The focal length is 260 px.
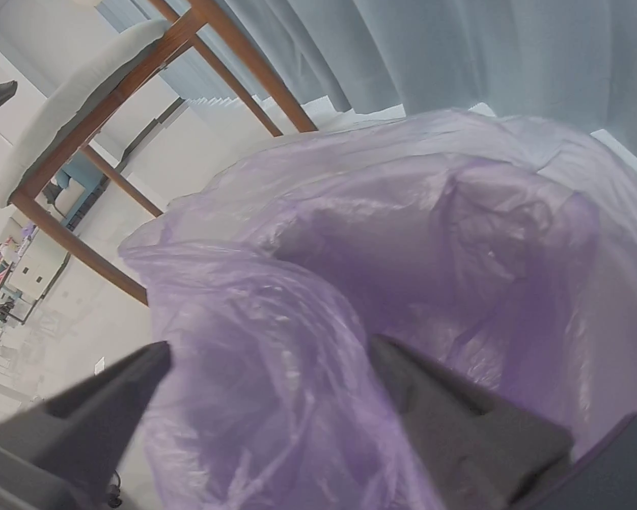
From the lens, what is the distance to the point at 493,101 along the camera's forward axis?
36.2 centimetres

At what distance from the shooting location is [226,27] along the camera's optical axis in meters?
0.24

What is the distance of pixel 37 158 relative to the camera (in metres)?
0.20

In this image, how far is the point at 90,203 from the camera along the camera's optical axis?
2113 millimetres

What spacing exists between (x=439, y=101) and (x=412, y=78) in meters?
0.06

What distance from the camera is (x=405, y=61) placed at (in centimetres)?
31.5

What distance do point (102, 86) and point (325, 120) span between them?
57.4 cm

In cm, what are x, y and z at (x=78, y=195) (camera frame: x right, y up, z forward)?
(-243.5, 52.5, 196.3)

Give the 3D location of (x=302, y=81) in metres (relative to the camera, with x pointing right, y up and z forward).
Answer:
(-0.030, 0.481, 0.639)

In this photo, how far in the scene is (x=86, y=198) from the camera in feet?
6.68

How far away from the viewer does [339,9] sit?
35.4 cm

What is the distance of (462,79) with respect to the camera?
33.5 cm

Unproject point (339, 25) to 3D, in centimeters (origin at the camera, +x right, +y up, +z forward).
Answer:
(5.8, 41.9, 38.4)

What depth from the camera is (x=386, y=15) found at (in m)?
0.26
